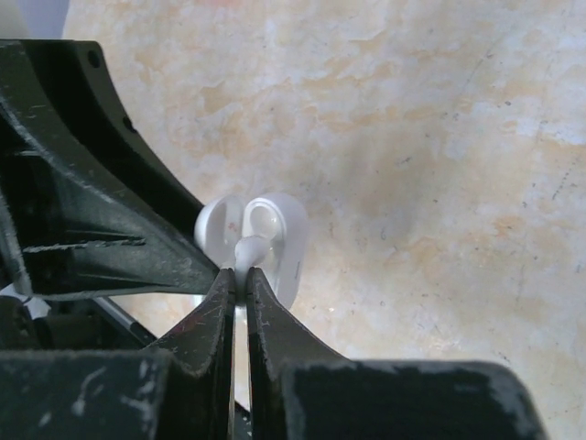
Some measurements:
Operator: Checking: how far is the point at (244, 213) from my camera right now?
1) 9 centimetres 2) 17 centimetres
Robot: 2
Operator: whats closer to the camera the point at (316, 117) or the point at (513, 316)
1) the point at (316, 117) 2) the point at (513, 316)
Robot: 2
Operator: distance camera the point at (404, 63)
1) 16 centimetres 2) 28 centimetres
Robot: 2
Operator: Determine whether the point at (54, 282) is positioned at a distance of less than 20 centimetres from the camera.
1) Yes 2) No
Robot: 1
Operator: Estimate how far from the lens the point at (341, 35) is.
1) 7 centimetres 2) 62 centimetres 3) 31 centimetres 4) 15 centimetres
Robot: 3
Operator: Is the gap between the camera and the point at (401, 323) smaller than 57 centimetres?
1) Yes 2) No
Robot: 1
